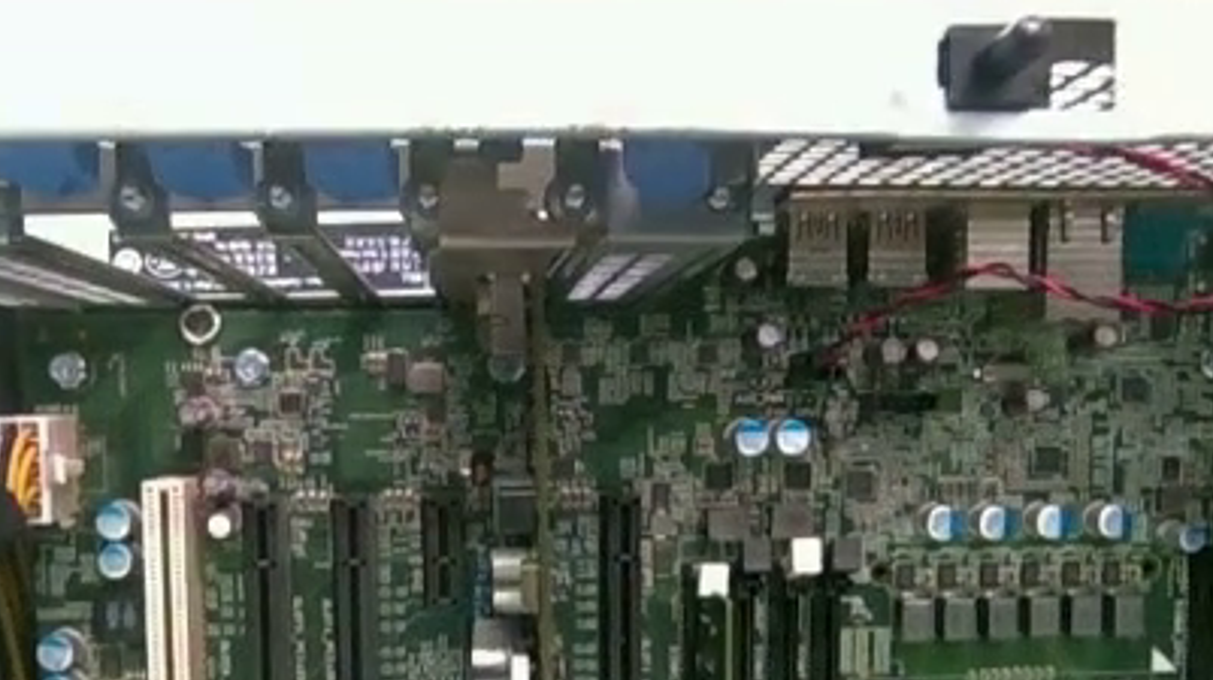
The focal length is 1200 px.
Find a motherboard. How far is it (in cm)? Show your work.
Location: (781, 563)
Edges: (41, 623), (1188, 620)
Apparent span = √((1188 - 41)² + (623 - 620)²) = 1147 px
Real span ≈ 27.3 cm
Depth = focal length × real span / apparent span = 1200 × 27.3 / 1147 = 28.6 cm
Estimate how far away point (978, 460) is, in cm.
28.3
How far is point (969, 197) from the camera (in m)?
0.25
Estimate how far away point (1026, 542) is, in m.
0.28
